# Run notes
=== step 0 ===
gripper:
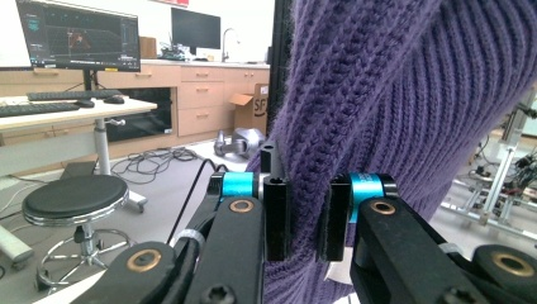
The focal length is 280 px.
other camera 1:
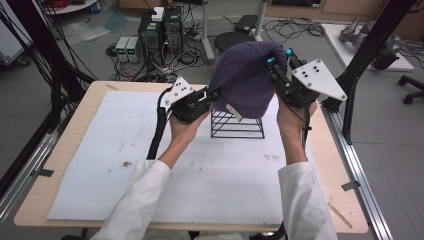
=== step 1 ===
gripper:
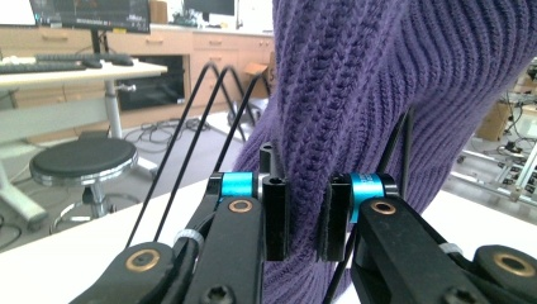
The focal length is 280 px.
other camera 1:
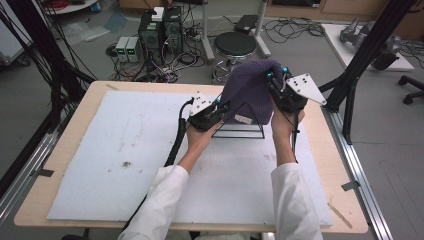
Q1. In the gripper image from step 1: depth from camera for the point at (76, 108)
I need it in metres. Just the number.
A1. 1.6

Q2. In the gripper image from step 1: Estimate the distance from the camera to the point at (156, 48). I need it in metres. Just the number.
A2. 2.3

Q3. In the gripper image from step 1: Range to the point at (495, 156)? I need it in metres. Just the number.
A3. 2.3

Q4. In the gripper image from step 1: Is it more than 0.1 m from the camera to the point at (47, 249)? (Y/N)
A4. Y

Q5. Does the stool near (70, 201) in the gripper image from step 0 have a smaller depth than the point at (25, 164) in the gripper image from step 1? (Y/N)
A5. Y

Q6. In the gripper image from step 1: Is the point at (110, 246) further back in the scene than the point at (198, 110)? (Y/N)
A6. N

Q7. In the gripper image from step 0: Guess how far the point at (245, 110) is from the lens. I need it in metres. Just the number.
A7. 3.1

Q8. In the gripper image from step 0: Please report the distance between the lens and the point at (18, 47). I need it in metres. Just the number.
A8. 1.2

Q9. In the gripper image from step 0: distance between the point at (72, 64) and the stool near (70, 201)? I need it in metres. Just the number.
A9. 0.9

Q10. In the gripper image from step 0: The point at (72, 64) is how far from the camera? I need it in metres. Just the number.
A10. 1.5

